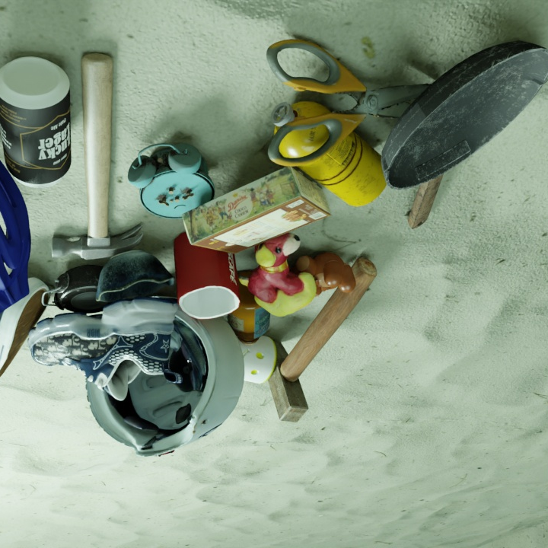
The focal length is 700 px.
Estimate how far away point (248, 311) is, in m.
1.060
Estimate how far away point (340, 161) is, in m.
0.752
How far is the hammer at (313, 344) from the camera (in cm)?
111.8
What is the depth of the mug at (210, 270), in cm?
96.9
